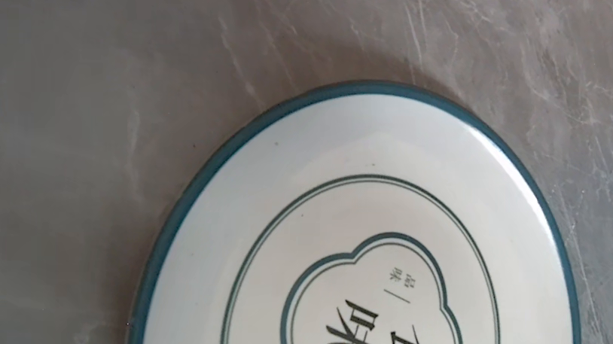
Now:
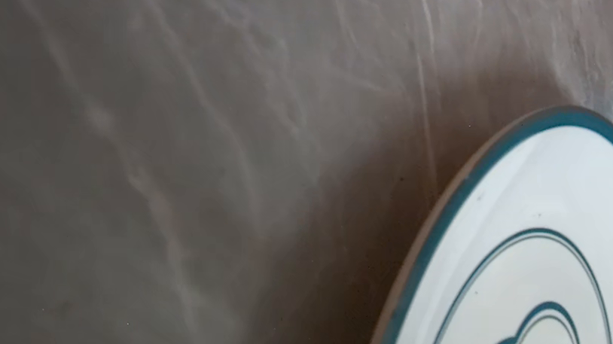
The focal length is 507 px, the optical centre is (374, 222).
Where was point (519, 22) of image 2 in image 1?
[490, 46]
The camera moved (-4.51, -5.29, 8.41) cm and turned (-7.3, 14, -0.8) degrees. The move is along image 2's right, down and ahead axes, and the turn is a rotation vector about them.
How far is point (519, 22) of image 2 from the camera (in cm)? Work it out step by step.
Match in image 1: (490, 46)
Lens distortion: small, but non-square pixels can throw off triangulation
Estimated depth ≈ 15.1 cm
